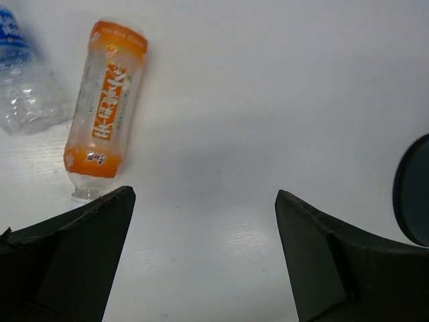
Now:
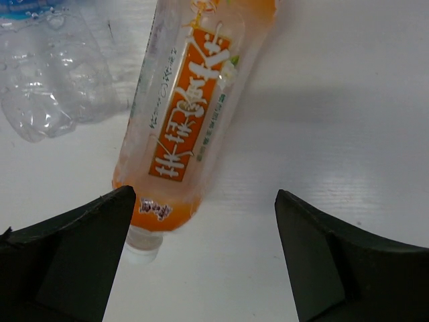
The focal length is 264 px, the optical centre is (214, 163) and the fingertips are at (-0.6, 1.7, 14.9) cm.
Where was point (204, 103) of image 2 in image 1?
[117, 97]
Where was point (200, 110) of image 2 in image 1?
[115, 101]
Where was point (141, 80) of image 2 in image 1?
[81, 92]
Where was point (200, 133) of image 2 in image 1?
[116, 113]
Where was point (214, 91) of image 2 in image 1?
[121, 92]
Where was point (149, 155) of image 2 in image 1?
[90, 126]
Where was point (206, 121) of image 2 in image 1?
[119, 106]
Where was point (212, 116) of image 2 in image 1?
[122, 104]
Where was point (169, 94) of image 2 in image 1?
[99, 94]
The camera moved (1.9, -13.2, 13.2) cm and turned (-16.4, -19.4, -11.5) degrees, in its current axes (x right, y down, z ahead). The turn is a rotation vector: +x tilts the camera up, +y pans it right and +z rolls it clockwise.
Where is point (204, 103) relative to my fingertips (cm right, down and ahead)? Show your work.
Same point in image 1: (117, 97)
Lens distortion: small
Without the rotation = (117, 97) rotated by (16.4, 19.4, 11.5) degrees = (228, 4)
Parallax in y = 4 − 103 = -99 px
Pixels from centre = 4 − 163 = -159 px
Depth = (focal length × move down − pixels from centre × move ahead) / parallax = (264 × (-13.2) − (-159) × 13.2) / (-99) = (-3484.8 − (-2098.8)) / (-99) = -1386 / (-99) = 14.0 cm
Right of the camera = (x − centre x) × depth / focal length = (204 − 214) × 14.0 / 264 = -0.5 cm
Down from the camera = (y − centre y) × depth / focal length = (103 − 163) × 14.0 / 264 = -3.2 cm
Offset = (right, down, depth) − fingertips = (-0.5, -3.2, 14.0) − (-0.6, 1.7, 14.9) = (0.1, -4.9, -0.9) cm
Between the fingers? no
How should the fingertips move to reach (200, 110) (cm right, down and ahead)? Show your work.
Same point in image 1: (115, 101)
Lens distortion: small
Without the rotation = (115, 101) rotated by (16.4, 19.4, 11.5) degrees = (226, 8)
Parallax in y = 8 − 110 = -102 px
Pixels from centre = 8 − 163 = -155 px
Depth = (focal length × move down − pixels from centre × move ahead) / parallax = (264 × (-13.2) − (-155) × 13.2) / (-102) = (-3484.8 − (-2046)) / (-102) = -1438.8 / (-102) = 14.1 cm
Right of the camera = (x − centre x) × depth / focal length = (200 − 214) × 14.1 / 264 = -0.7 cm
Down from the camera = (y − centre y) × depth / focal length = (110 − 163) × 14.1 / 264 = -2.8 cm
Offset = (right, down, depth) − fingertips = (-0.7, -2.8, 14.1) − (-0.6, 1.7, 14.9) = (-0.1, -4.5, -0.8) cm
Between the fingers? no
